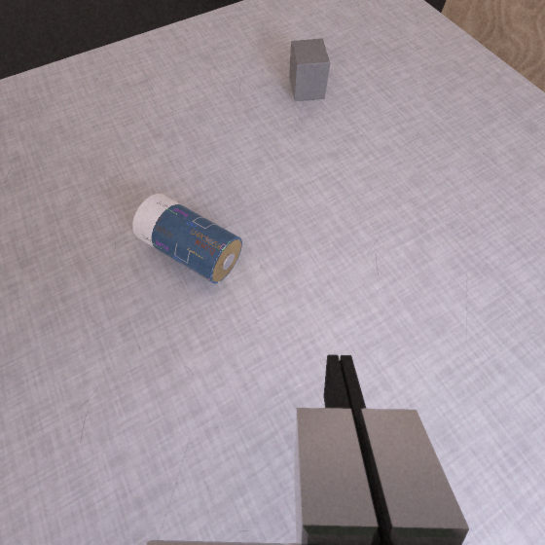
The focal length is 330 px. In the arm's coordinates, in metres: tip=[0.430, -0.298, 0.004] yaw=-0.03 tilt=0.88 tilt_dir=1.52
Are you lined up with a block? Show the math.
Block: pixel (308, 69)
Going straight down, the gripper lands at: (310, 392)
Offset right in the image ≈ 0.004 m
Offset up in the image ≈ 0.236 m
Image right, in the arm's axes = (cos(yaw), sin(yaw)) = (cos(-0.03), sin(-0.03)) = (1.000, -0.030)
Image up, in the arm's axes = (-sin(yaw), cos(yaw)) = (0.030, 1.000)
Move = offset right × image right + offset up × image up = 0.004 × (1.000, -0.030) + 0.236 × (0.030, 1.000) = (0.011, 0.236) m
Target = tip + move = (0.430, -0.298) + (0.011, 0.236) = (0.441, -0.062) m
Length of the move = √(0.011² + 0.236²) = 0.236 m
Lined up (within 0.02 m)? 0.236 ≥ 0.02, so no
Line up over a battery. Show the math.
Battery: pixel (187, 237)
Going straight down, the gripper lands at: (310, 392)
Offset right in the image ≈ -0.073 m
Offset up in the image ≈ 0.082 m
Image right, in the arm's axes = (cos(yaw), sin(yaw)) = (cos(-0.03), sin(-0.03)) = (1.000, -0.030)
Image up, in the arm's axes = (-sin(yaw), cos(yaw)) = (0.030, 1.000)
Move = offset right × image right + offset up × image up = -0.073 × (1.000, -0.030) + 0.082 × (0.030, 1.000) = (-0.071, 0.084) m
Target = tip + move = (0.430, -0.298) + (-0.071, 0.084) = (0.359, -0.214) m
Length of the move = √((-0.071)² + 0.084²) = 0.110 m
Lined up to begin with (within 0.02 m)? 0.110 ≥ 0.02, so no
